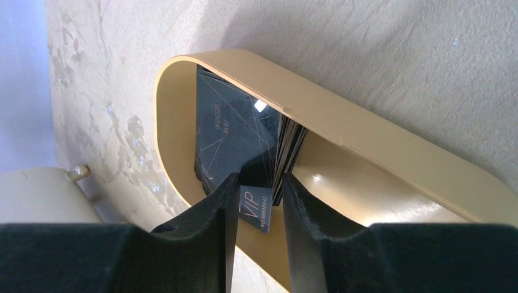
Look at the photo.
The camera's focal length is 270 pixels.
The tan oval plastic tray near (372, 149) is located 0.073 meters from the end effector's fingertips.
